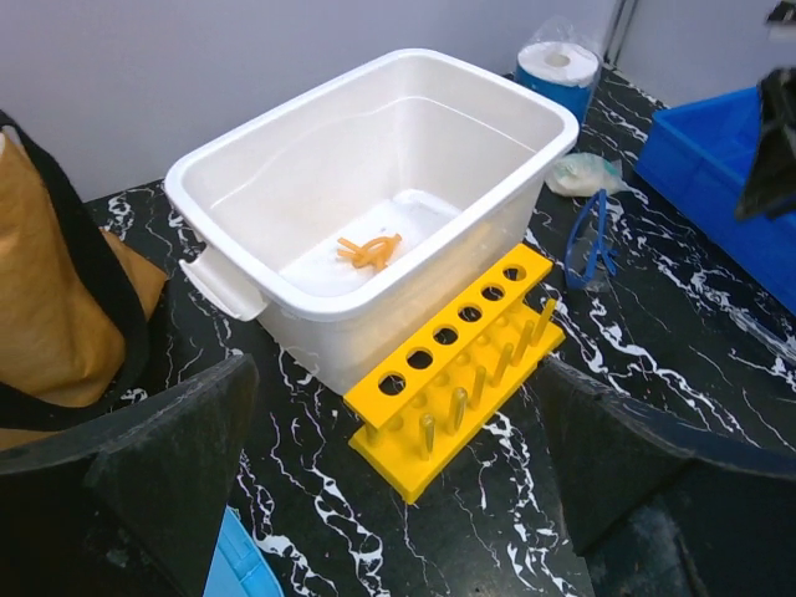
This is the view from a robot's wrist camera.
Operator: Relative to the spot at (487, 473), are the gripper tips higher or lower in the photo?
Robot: Higher.
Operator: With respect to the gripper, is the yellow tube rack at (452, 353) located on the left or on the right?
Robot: Right.
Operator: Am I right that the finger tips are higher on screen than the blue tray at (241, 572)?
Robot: Yes.
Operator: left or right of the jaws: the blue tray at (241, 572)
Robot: Left.
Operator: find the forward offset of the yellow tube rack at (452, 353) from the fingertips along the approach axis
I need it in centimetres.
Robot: Approximately 14.3 cm.
